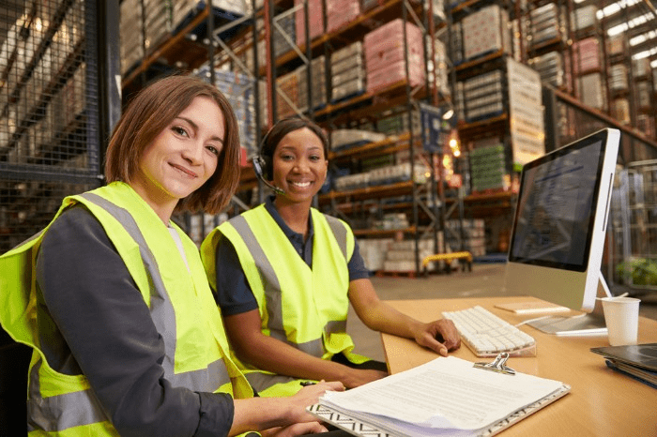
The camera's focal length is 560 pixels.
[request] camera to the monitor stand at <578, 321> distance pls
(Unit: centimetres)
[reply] 129.5 cm
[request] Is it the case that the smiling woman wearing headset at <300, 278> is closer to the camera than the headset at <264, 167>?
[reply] Yes
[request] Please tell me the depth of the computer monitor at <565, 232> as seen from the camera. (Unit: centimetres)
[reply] 123.3 cm
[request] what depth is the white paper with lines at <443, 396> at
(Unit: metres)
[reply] 0.822 m
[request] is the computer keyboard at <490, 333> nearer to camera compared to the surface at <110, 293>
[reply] No
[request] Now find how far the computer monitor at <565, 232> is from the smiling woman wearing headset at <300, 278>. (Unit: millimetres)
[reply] 603 mm
